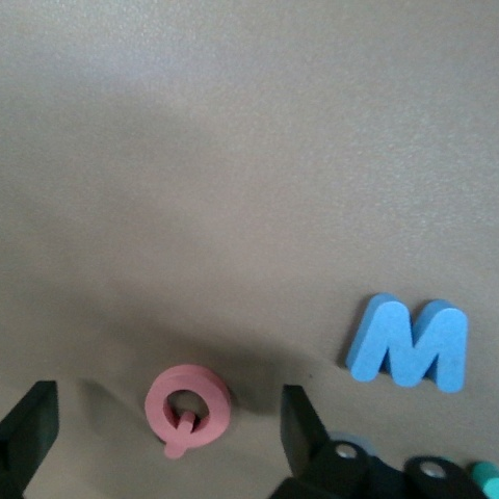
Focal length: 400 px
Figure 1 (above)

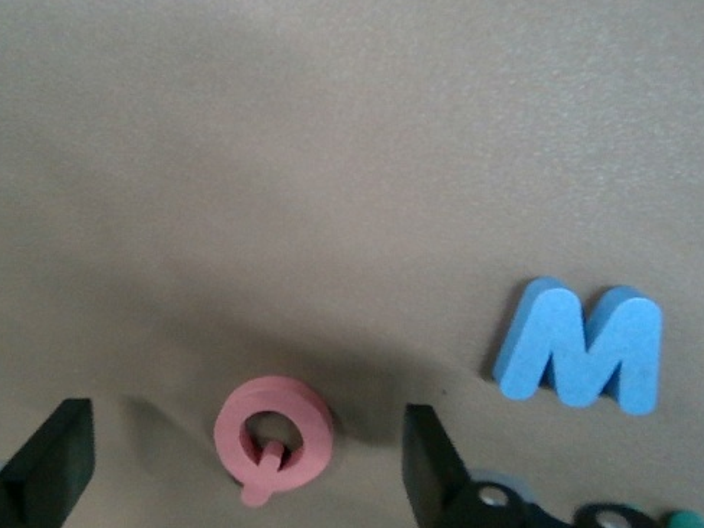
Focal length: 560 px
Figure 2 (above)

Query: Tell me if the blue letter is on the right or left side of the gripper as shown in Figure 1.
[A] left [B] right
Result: B
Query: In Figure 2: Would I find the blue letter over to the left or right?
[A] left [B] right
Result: B
